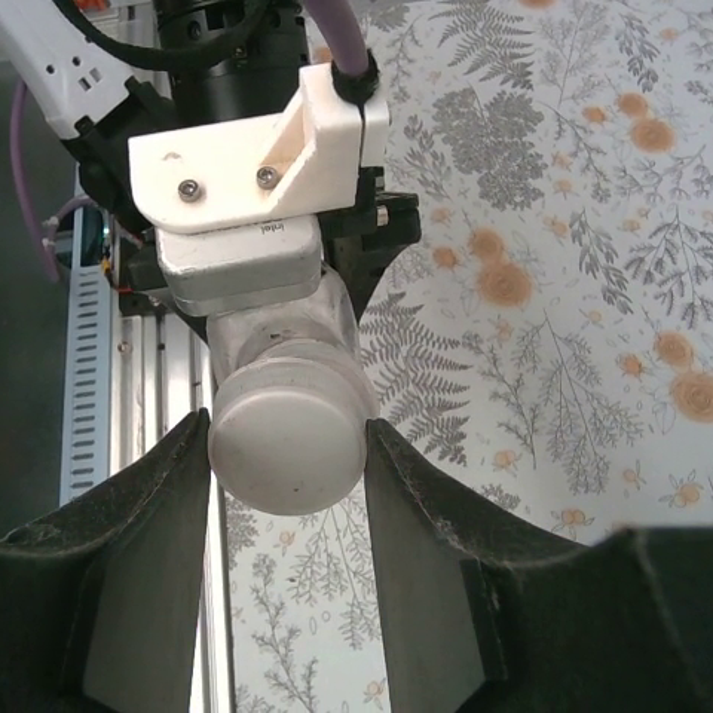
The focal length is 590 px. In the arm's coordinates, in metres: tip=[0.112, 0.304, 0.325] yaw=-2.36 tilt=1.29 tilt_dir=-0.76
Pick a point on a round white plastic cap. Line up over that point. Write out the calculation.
Round white plastic cap: at (285, 437)
Going straight down, the gripper lands at: (290, 429)
Error right in the image: about 0.000 m
Error up in the image: about -0.004 m
Image right, in the arm's axes = (cos(yaw), sin(yaw)) = (cos(-2.36), sin(-2.36)) = (-0.710, -0.704)
Image up, in the arm's axes = (-sin(yaw), cos(yaw)) = (0.704, -0.710)
Move = error right * image right + error up * image up = 0.000 * (-0.710, -0.704) + (-0.004) * (0.704, -0.710) = (-0.003, 0.003) m
Target = tip + move = (0.112, 0.304) + (-0.003, 0.003) = (0.109, 0.307) m
Length of the move = sqrt((-0.003)^2 + 0.003^2) = 0.004 m
Already lined up (within 0.02 m)? 0.004 < 0.02, so yes
